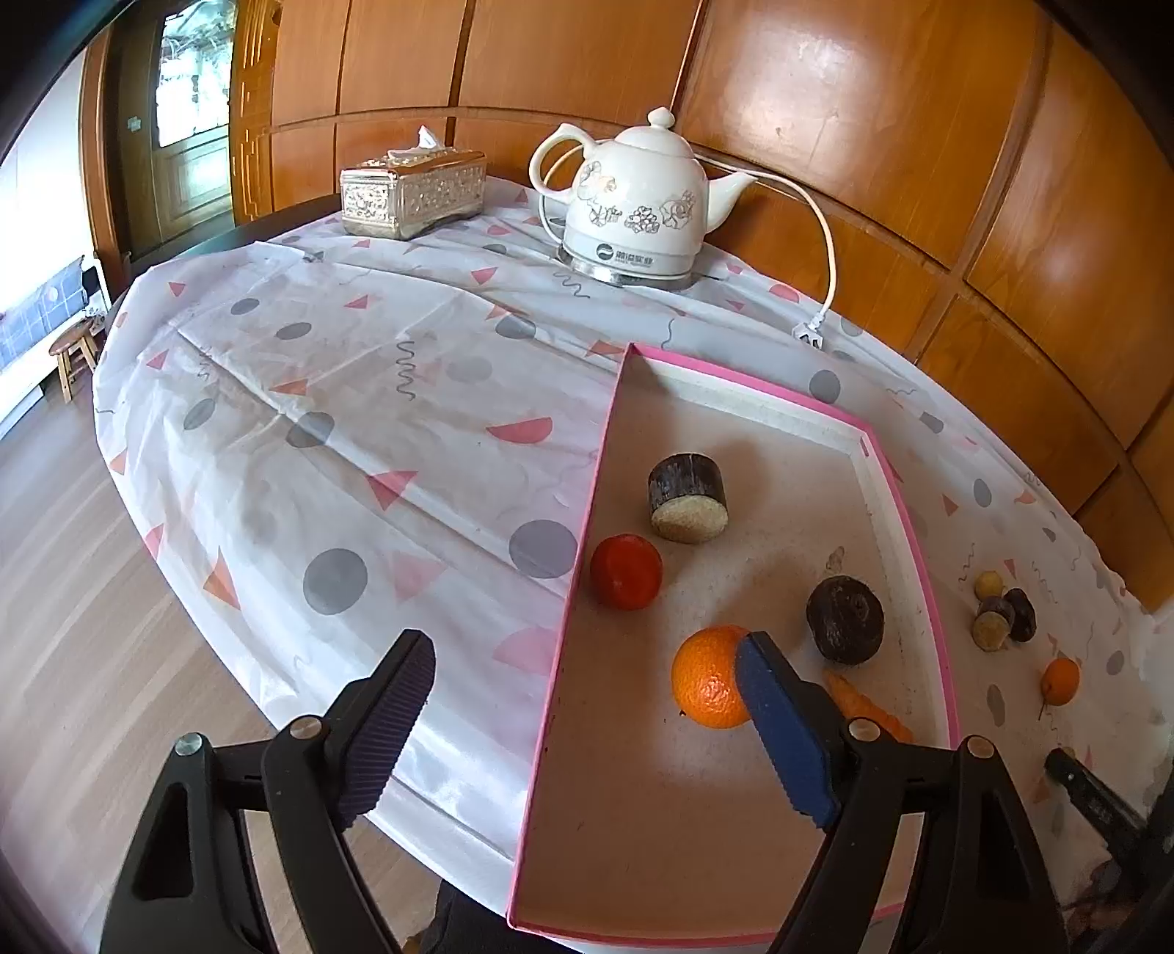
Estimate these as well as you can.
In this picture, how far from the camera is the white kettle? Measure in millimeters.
~343mm
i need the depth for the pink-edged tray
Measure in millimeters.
~127mm
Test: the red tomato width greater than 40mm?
no
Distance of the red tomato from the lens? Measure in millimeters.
~171mm
